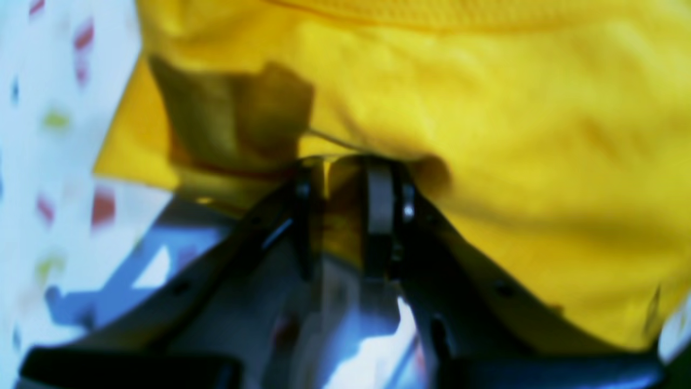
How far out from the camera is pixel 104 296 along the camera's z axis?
0.109 m

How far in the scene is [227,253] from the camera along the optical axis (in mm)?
72

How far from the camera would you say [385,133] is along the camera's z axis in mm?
102

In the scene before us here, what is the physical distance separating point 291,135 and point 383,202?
42 millimetres

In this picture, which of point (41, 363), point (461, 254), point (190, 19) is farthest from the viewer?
point (190, 19)

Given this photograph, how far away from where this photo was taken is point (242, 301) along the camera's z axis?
6.8cm

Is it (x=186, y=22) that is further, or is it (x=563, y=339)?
(x=186, y=22)

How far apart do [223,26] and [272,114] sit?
0.033 meters

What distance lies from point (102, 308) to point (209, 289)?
0.084 metres

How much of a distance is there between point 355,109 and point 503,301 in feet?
0.239

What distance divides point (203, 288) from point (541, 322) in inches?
2.62

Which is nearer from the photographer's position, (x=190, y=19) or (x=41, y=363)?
(x=41, y=363)

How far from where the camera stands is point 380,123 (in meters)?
0.101

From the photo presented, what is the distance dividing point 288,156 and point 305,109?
18 millimetres

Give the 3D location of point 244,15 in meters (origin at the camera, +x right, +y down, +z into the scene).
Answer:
(-0.037, -0.063, 0.100)

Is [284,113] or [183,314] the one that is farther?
[284,113]

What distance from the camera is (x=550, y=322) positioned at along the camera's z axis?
0.055 meters

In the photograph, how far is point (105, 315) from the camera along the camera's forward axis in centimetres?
10.9

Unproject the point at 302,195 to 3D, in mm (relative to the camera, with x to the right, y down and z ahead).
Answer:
(-16, -1, 95)

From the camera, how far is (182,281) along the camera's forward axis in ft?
0.207

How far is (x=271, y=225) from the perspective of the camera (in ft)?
0.274

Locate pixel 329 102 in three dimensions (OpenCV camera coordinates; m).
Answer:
(-0.008, -0.033, 0.103)

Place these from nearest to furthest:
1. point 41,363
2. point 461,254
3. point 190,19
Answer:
point 41,363
point 461,254
point 190,19
